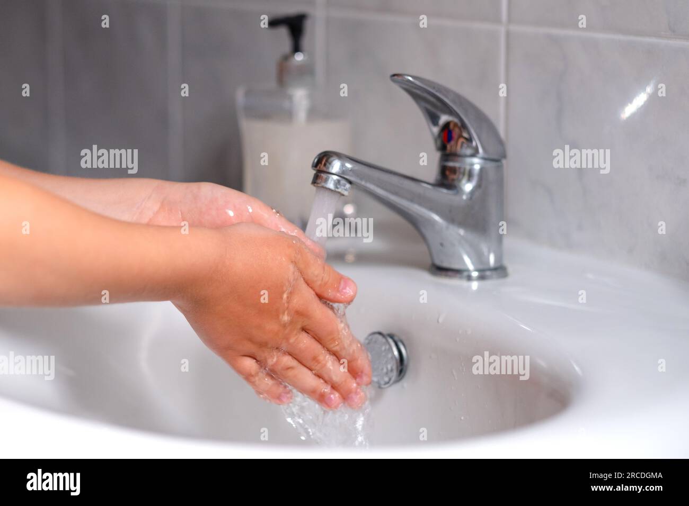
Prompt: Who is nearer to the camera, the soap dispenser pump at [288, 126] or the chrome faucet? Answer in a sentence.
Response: Out of the soap dispenser pump at [288, 126] and the chrome faucet, closest to the camera is the chrome faucet.

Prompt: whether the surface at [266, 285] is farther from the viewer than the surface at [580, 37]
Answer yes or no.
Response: no

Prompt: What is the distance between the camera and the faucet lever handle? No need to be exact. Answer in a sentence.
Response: The camera sees the faucet lever handle at a depth of 32 inches.

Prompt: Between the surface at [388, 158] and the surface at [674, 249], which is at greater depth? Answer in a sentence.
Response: Between the surface at [388, 158] and the surface at [674, 249], the object deeper in the scene is the surface at [388, 158].

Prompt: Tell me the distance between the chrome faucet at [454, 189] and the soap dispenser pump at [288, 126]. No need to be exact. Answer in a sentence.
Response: Going straight from the chrome faucet at [454, 189] to the soap dispenser pump at [288, 126] covers 9 inches.

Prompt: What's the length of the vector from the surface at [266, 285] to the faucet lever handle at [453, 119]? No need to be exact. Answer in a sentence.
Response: From the surface at [266, 285] to the faucet lever handle at [453, 119] it is 7 inches.

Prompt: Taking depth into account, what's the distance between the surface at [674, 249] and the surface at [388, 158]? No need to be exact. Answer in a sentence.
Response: The estimated distance from the surface at [388, 158] to the surface at [674, 249] is 11 inches.

